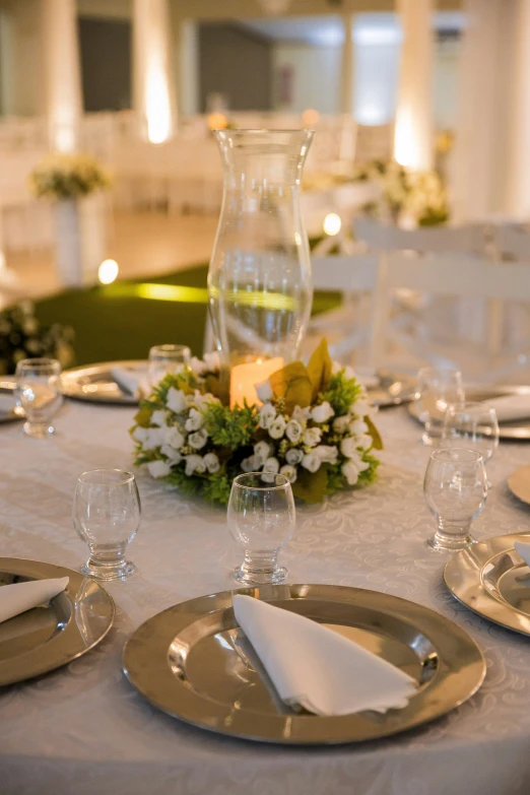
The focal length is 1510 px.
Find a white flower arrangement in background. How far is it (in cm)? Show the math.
Location: (259, 435)
Edge pixels: (131, 433), (375, 428)
Size in pixels = sqrt((375 - 131)^2 + (433 - 428)^2) = 244 px
Actual size ≈ 30.0 cm
Distance = focal length * actual size / size in pixels = 1510 * 30.0 / 244 = 185.7 cm
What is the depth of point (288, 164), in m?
1.88
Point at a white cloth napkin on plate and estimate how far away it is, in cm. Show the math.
Location: (320, 663)
Edge pixels: (235, 614), (403, 706)
Size in pixels = sqrt((403 - 235)^2 + (706 - 614)^2) = 192 px
Actual size ≈ 18.1 cm
Distance = focal length * actual size / size in pixels = 1510 * 18.1 / 192 = 142.3 cm
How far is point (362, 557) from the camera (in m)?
1.72
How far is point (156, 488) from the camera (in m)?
1.94
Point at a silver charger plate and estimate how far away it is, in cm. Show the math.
Location: (248, 701)
Edge pixels: (123, 667), (482, 661)
Size in pixels = sqrt((482 - 123)^2 + (667 - 661)^2) = 359 px
Actual size ≈ 34.6 cm
Distance = focal length * actual size / size in pixels = 1510 * 34.6 / 359 = 145.5 cm
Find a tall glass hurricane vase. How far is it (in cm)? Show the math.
Location: (259, 256)
Edge pixels: (251, 402), (265, 130)
Size in pixels = sqrt((265 - 251)^2 + (402 - 130)^2) = 272 px
Actual size ≈ 34.1 cm
Distance = focal length * actual size / size in pixels = 1510 * 34.1 / 272 = 189.3 cm
